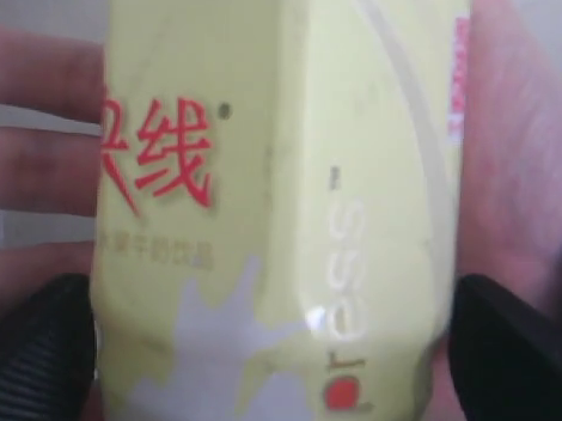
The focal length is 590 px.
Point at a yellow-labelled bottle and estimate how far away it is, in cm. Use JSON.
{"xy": [273, 129], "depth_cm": 7.7}
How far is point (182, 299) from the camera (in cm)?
8.2
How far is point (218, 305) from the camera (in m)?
0.08
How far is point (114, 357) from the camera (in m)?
0.09
